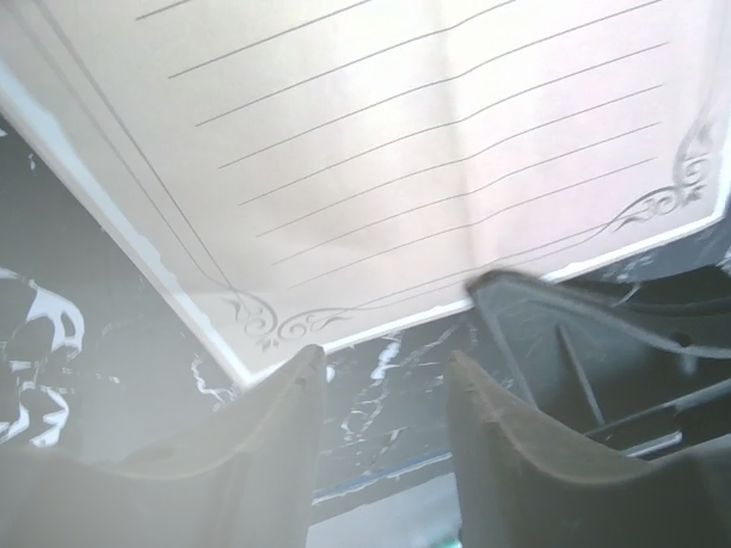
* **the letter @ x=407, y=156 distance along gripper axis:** 4.9 centimetres.
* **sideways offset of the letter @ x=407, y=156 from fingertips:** Right by 0.7 centimetres.
